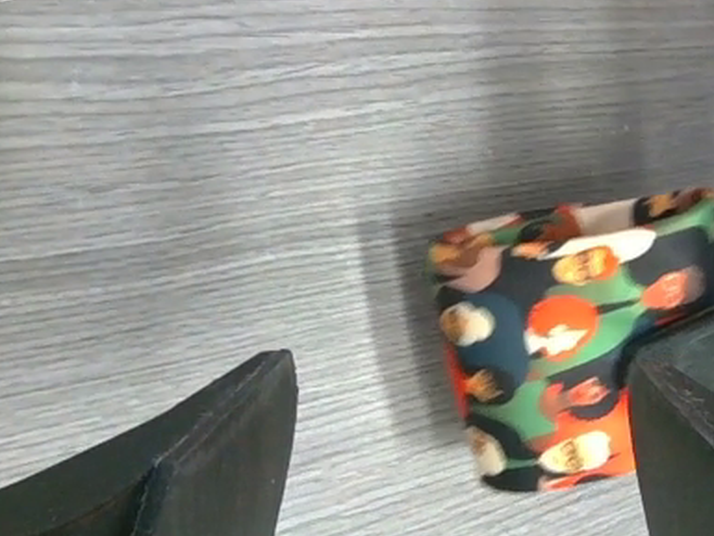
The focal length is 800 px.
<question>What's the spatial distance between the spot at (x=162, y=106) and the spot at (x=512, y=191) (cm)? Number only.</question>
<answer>10.8</answer>
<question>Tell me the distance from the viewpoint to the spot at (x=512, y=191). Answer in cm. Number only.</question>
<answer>25.1</answer>
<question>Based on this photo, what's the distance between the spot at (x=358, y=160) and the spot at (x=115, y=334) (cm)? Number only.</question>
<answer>7.9</answer>
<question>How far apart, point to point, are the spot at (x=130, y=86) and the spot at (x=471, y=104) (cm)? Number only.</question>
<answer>9.7</answer>
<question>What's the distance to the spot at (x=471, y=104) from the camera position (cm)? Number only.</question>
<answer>24.1</answer>
